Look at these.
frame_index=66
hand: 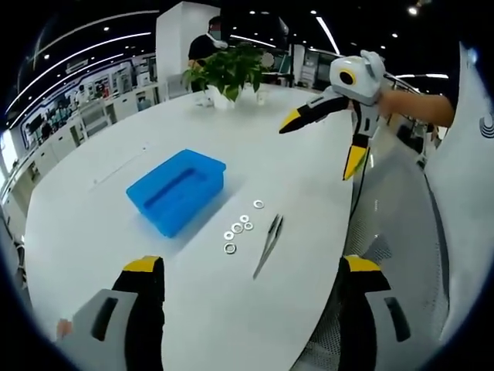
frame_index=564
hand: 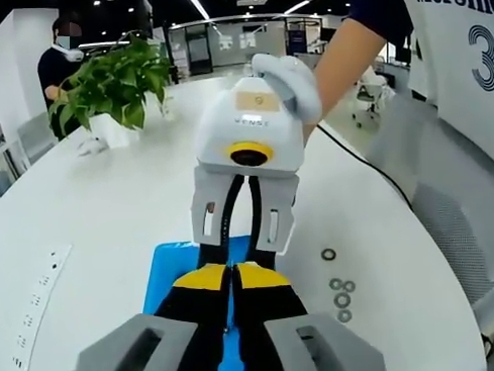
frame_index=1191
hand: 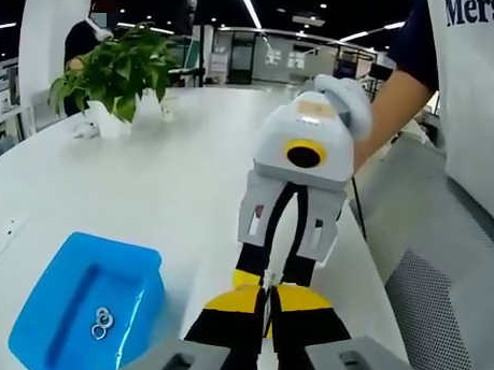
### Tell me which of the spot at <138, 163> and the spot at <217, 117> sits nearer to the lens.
spot at <138, 163>

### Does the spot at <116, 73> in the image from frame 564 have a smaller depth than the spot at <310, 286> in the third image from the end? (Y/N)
N.

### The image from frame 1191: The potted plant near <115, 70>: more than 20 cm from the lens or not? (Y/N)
Y.

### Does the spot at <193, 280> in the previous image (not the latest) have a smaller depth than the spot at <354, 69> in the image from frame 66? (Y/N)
Y.

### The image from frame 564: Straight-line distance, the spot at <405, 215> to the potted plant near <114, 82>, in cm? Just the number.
67.2

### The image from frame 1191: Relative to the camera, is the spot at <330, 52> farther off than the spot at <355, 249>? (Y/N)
Y.

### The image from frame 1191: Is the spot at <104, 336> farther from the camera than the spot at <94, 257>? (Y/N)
N.

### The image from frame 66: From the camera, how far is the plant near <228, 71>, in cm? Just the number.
52.3

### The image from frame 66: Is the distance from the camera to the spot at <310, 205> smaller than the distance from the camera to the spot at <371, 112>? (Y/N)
N.

